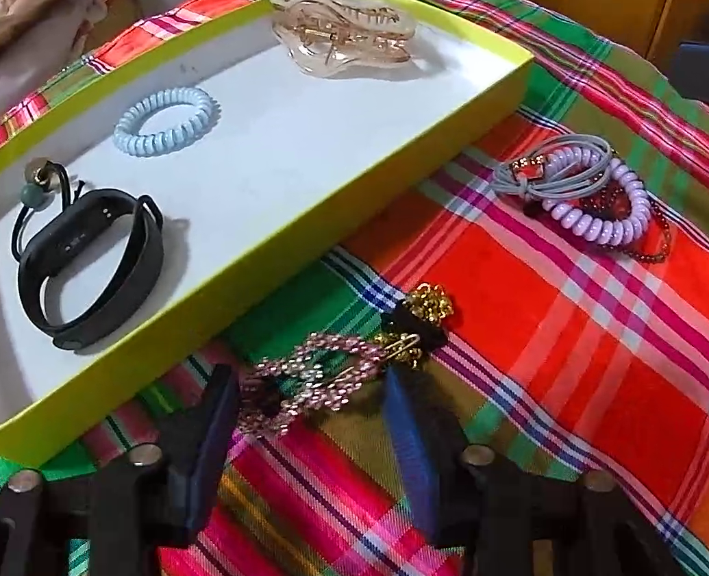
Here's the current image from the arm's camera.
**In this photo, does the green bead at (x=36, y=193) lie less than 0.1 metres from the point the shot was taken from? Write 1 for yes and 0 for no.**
0

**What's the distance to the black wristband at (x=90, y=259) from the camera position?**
Depth: 0.150 metres.

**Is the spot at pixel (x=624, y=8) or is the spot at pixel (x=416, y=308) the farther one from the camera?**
My answer is the spot at pixel (x=624, y=8).

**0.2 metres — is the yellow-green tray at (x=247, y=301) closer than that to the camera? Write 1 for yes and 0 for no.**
1

